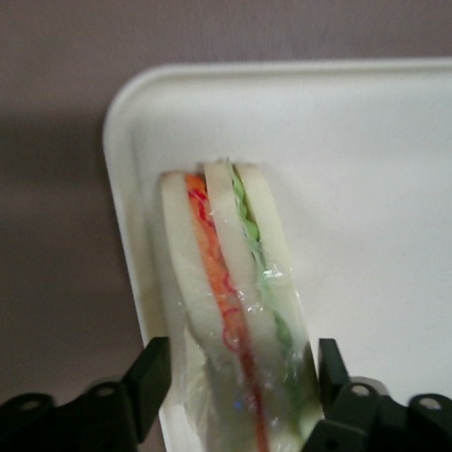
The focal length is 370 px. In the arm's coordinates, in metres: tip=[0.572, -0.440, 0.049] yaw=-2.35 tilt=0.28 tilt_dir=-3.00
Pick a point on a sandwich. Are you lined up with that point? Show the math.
Sandwich: at (227, 286)
Going straight down, the gripper lands at: (246, 352)
Error right in the picture ≈ -0.008 m
Error up in the picture ≈ 0.041 m
Picture right, in the arm's axes = (cos(yaw), sin(yaw)) = (cos(-2.35), sin(-2.35)) = (-0.703, -0.711)
Picture up, in the arm's axes = (-sin(yaw), cos(yaw)) = (0.711, -0.703)
Move = error right × picture right + error up × picture up = -0.008 × (-0.703, -0.711) + 0.041 × (0.711, -0.703) = (0.035, -0.023) m
New position = tip + move = (0.572, -0.440) + (0.035, -0.023) = (0.607, -0.463) m
Length of the move = √(0.035² + (-0.023)²) = 0.042 m
Lined up (within 0.02 m)? 0.042 ≥ 0.02, so no
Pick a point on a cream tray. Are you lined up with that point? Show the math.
Cream tray: at (424, 192)
Going straight down, the gripper lands at: (246, 352)
Error right in the picture ≈ 0.115 m
Error up in the picture ≈ 0.054 m
Picture right, in the arm's axes = (cos(yaw), sin(yaw)) = (cos(-2.35), sin(-2.35)) = (-0.703, -0.711)
Picture up, in the arm's axes = (-sin(yaw), cos(yaw)) = (0.711, -0.703)
Move = error right × picture right + error up × picture up = 0.115 × (-0.703, -0.711) + 0.054 × (0.711, -0.703) = (-0.042, -0.120) m
New position = tip + move = (0.572, -0.440) + (-0.042, -0.120) = (0.530, -0.560) m
Length of the move = √((-0.042)² + (-0.120)²) = 0.127 m
Lined up (within 0.02 m)? 0.127 ≥ 0.02, so no
